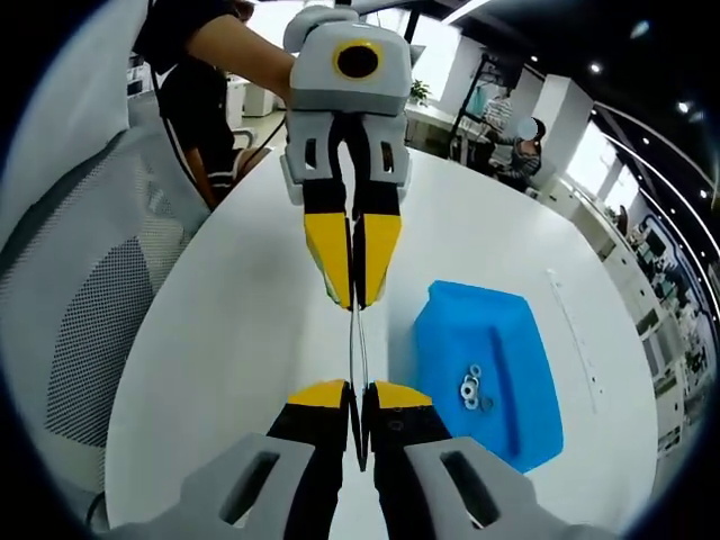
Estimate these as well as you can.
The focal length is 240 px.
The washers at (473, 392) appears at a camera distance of 17.6 cm.
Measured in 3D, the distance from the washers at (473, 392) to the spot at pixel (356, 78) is 25.2 cm.
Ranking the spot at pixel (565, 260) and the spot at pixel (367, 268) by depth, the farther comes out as the spot at pixel (565, 260).
